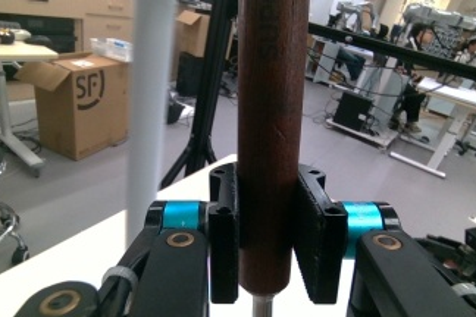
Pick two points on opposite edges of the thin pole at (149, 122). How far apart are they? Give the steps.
True size ≈ 1.8 cm
Opposite edges: (130, 121), (165, 123)
Size in pixels = √((165 - 130)² + (123 - 121)²) = 35 px
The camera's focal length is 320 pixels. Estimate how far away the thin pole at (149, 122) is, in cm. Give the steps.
Depth = focal length × true size / size in pixels = 320 × 1.8 / 35 = 16.5 cm
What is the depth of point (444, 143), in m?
2.769
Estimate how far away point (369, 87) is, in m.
3.325
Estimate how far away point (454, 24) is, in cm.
242.4
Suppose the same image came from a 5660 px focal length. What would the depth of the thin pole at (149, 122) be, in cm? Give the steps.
Depth = focal length × true size / size in pixels = 5660 × 1.8 / 35 = 291.1 cm
